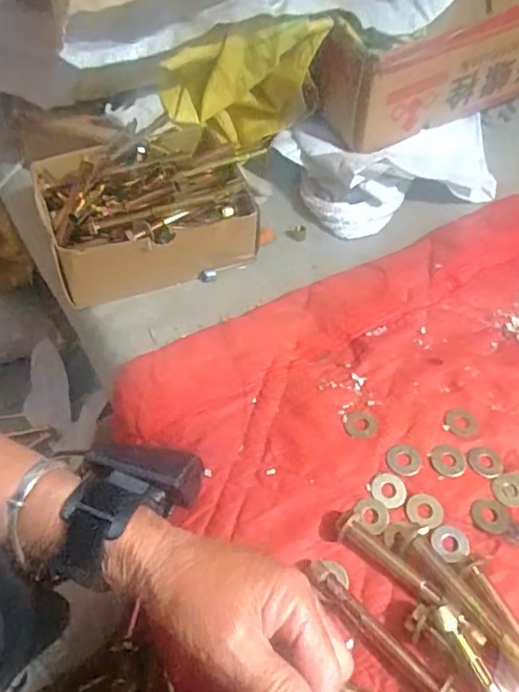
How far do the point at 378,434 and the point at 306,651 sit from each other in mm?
181

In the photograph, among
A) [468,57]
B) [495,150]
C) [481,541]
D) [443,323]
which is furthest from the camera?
[495,150]

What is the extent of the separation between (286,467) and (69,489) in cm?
15.6

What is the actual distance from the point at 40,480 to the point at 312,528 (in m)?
0.176

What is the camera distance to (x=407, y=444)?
0.405 meters

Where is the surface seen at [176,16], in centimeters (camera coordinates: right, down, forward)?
(-6.9, -27.8, 46.3)

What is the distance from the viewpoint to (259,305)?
1.641ft

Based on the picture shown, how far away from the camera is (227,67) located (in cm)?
52.7

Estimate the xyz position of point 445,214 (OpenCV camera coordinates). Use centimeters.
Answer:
(19.5, -13.8, 57.8)

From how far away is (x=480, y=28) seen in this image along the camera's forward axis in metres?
0.529

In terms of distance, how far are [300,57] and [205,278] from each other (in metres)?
0.233

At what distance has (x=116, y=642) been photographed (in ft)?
1.864

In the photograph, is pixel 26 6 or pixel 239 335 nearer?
pixel 239 335

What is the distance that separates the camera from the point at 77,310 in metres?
0.489

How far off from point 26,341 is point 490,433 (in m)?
0.788

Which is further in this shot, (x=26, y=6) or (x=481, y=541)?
(x=26, y=6)

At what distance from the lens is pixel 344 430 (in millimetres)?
411

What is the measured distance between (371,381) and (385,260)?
0.458ft

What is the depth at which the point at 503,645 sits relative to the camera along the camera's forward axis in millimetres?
315

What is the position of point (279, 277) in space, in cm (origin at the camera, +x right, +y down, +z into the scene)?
(1.9, -6.6, 52.5)

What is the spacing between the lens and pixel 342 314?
0.474 meters

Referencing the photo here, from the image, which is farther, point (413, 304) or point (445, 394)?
point (413, 304)

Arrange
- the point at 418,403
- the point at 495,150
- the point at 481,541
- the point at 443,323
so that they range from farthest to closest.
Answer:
the point at 495,150, the point at 443,323, the point at 418,403, the point at 481,541
